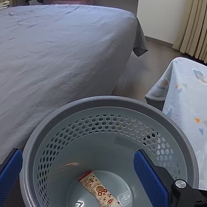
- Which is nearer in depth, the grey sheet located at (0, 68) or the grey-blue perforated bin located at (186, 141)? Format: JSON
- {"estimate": "grey-blue perforated bin"}
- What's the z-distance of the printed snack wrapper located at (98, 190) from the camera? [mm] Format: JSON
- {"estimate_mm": 378}
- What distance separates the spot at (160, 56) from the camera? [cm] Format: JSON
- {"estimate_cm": 161.8}
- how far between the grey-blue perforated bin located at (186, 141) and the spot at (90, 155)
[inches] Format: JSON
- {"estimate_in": 9.2}
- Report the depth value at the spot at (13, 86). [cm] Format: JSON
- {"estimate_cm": 27.7}
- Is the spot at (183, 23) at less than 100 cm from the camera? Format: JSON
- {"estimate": false}
